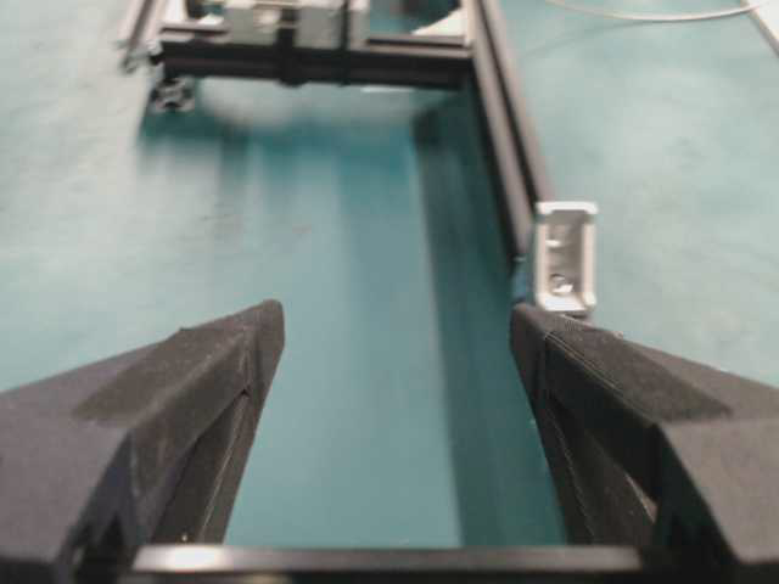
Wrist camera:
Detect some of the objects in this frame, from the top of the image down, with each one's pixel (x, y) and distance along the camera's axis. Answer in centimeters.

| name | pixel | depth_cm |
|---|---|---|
| silver metal bracket | [167, 95] | 37.9 |
| silver metal bracket | [564, 250] | 26.8 |

